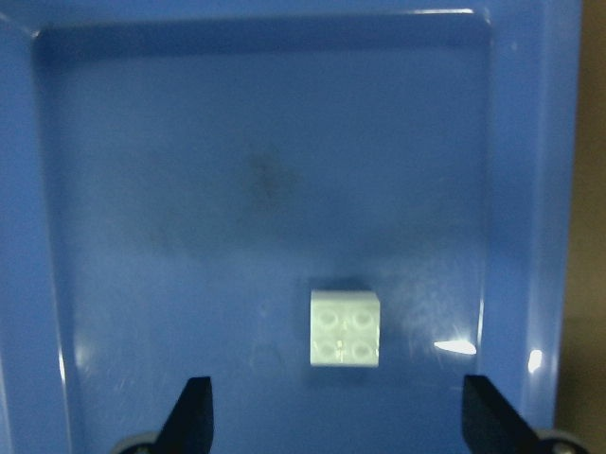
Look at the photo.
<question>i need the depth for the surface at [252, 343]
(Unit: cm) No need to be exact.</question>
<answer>roughly 22 cm</answer>
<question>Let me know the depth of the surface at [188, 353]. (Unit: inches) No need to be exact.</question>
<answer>roughly 9 in</answer>
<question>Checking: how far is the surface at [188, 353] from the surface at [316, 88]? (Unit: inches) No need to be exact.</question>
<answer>roughly 5 in</answer>
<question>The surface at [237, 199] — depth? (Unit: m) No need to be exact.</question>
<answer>roughly 0.20 m</answer>
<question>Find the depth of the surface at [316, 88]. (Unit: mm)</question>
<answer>roughly 190 mm</answer>
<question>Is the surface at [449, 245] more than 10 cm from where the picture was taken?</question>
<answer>yes</answer>
